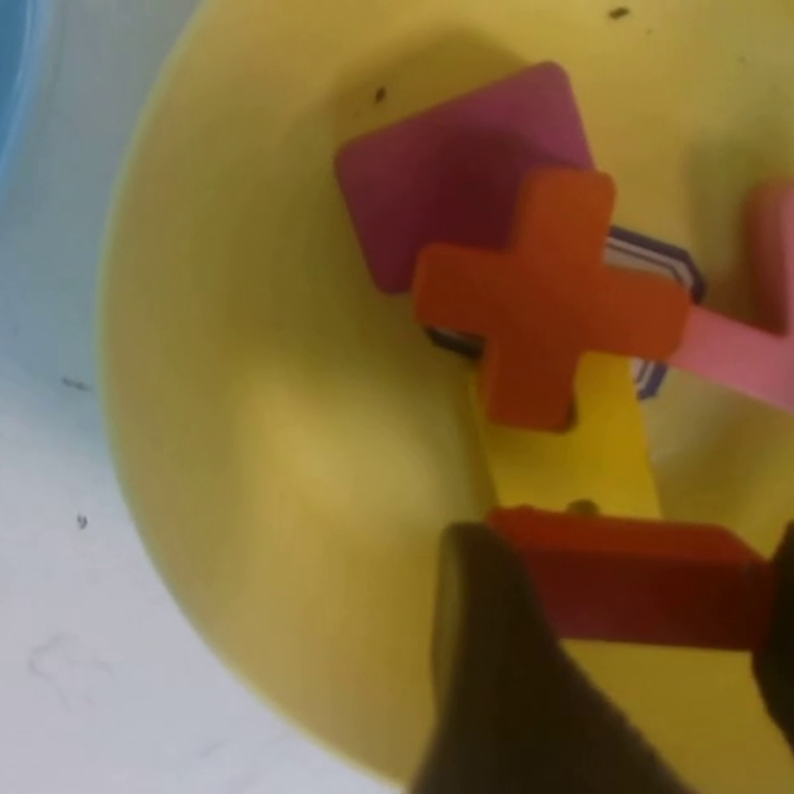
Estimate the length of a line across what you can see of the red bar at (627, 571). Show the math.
True size ≈ 1.5 cm
Endpoints: (621, 640), (633, 520)
Size in pixels = √((633 − 621)² + (640 − 520)²) = 121 px
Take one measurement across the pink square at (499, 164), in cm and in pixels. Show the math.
True size ≈ 3.3 cm
Endpoints: (354, 225), (583, 129)
Size in pixels = √((583 − 354)² + (225 − 129)²) = 248 px
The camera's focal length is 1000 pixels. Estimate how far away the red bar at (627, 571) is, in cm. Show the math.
Distance from the camera = focal length × true size / size in pixels = 1000 × 1.5 / 121 = 12.4 cm
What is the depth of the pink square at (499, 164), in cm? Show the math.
Distance from the camera = focal length × true size / size in pixels = 1000 × 3.3 / 248 = 13.3 cm
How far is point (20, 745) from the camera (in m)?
0.187
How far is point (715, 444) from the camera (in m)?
0.157
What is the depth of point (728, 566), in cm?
11.8
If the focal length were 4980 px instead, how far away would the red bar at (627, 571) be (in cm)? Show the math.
Distance from the camera = focal length × true size / size in pixels = 4980 × 1.5 / 121 = 61.7 cm
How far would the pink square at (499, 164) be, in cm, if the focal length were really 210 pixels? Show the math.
Distance from the camera = focal length × true size / size in pixels = 210 × 3.3 / 248 = 2.8 cm
